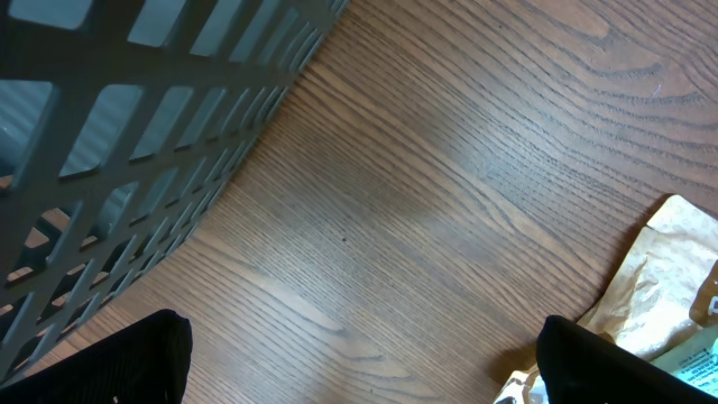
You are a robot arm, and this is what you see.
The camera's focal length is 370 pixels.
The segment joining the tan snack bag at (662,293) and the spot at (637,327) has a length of 2.7 cm.
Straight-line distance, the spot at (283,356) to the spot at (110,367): 27.4 cm.
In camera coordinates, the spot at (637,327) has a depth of 23.9 cm.
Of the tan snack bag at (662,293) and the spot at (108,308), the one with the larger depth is the spot at (108,308).
